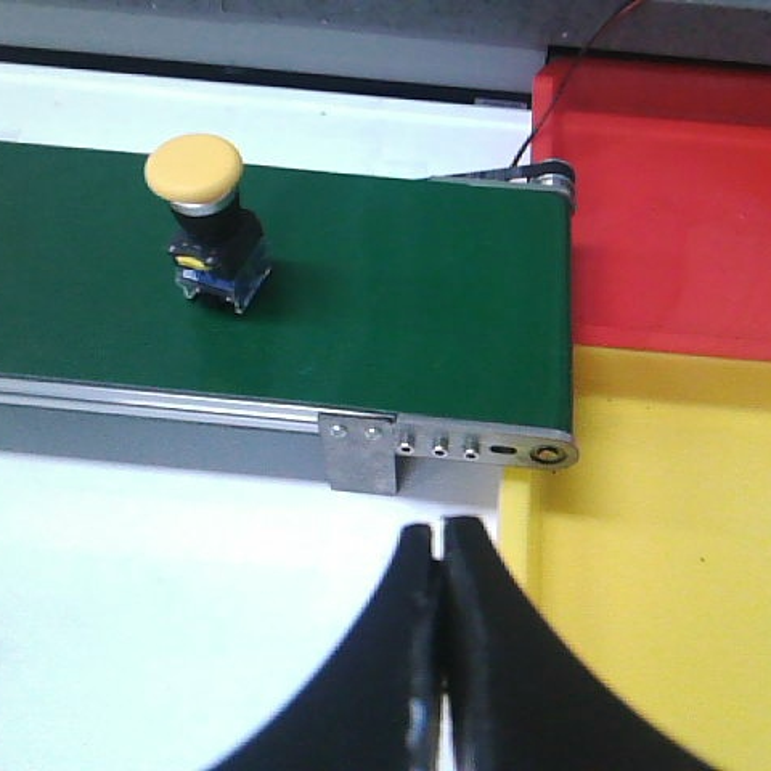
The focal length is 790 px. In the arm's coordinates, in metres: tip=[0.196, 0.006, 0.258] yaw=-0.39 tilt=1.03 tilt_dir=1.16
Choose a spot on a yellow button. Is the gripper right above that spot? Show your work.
Yellow button: pixel (195, 167)
Going straight down, the gripper lands: below the picture
Offset right in the picture ≈ -0.094 m
Offset up in the picture ≈ 0.207 m
Picture right, in the arm's axes = (cos(yaw), sin(yaw)) = (cos(-0.39), sin(-0.39)) = (0.925, -0.380)
Picture up, in the arm's axes = (-sin(yaw), cos(yaw)) = (0.380, 0.925)
Move = offset right × picture right + offset up × picture up = -0.094 × (0.925, -0.380) + 0.207 × (0.380, 0.925) = (-0.008, 0.227) m
Target = tip + move = (0.196, 0.006) + (-0.008, 0.227) = (0.188, 0.233) m
Distance to move = √((-0.008)² + 0.227²) = 0.227 m
Lined up (within 0.02 m)? 0.227 ≥ 0.02, so no
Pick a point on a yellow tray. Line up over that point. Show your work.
Yellow tray: pixel (741, 553)
Going straight down, the gripper lands: below the picture
Offset right in the picture ≈ 0.146 m
Offset up in the picture ≈ 0.118 m
Picture right, in the arm's axes = (cos(yaw), sin(yaw)) = (cos(-0.39), sin(-0.39)) = (0.925, -0.380)
Picture up, in the arm's axes = (-sin(yaw), cos(yaw)) = (0.380, 0.925)
Move = offset right × picture right + offset up × picture up = 0.146 × (0.925, -0.380) + 0.118 × (0.380, 0.925) = (0.180, 0.054) m
Target = tip + move = (0.196, 0.006) + (0.180, 0.054) = (0.376, 0.060) m
Distance to move = √(0.180² + 0.054²) = 0.188 m
Lined up before moving (within 0.02 m)? 0.188 ≥ 0.02, so no
